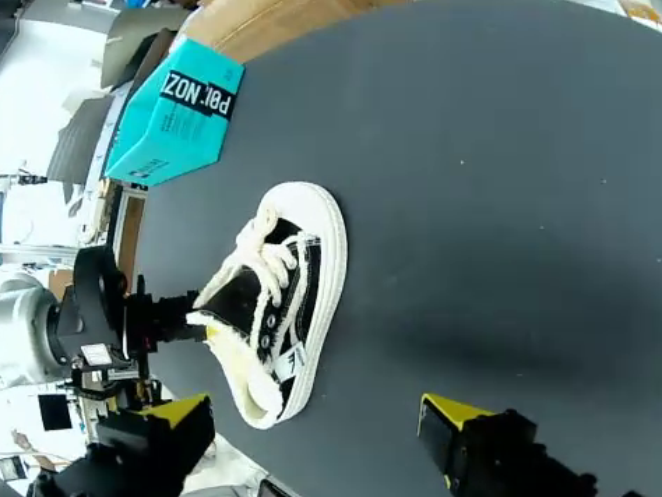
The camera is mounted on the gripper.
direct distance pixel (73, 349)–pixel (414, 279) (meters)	0.313
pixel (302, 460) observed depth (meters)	0.285
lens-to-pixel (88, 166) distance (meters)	1.999
